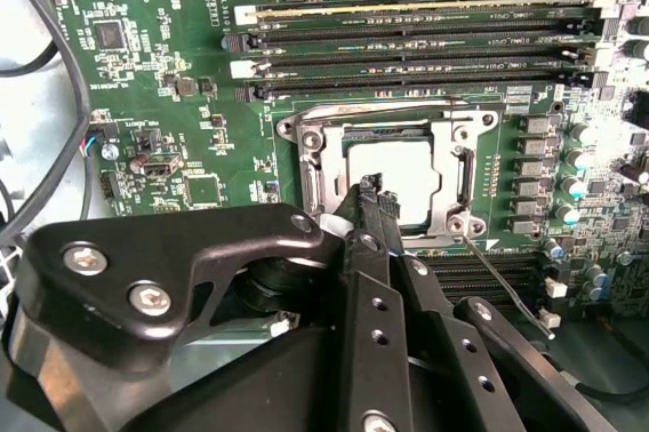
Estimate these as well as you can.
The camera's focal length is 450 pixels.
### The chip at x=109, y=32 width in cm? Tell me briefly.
About 1.3 centimeters.

